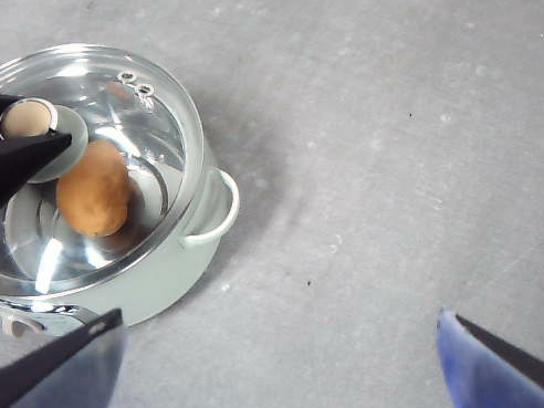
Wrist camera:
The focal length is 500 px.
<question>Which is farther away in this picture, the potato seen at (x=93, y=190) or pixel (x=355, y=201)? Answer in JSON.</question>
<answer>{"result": "pixel (x=355, y=201)"}</answer>
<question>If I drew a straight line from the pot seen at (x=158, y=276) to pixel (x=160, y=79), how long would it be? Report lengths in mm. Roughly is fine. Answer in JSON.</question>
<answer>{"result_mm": 178}</answer>
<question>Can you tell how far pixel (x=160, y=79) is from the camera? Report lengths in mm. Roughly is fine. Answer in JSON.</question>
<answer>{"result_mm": 458}</answer>
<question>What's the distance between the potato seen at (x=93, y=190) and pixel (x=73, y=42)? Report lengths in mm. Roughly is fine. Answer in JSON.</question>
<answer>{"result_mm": 310}</answer>
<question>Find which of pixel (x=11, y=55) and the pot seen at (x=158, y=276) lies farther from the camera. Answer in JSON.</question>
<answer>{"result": "pixel (x=11, y=55)"}</answer>
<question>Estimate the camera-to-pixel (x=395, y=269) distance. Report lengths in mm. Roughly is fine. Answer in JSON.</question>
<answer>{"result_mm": 505}</answer>
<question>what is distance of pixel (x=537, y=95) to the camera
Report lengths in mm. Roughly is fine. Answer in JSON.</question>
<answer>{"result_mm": 584}</answer>
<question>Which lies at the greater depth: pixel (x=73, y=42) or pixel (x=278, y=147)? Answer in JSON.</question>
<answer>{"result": "pixel (x=73, y=42)"}</answer>
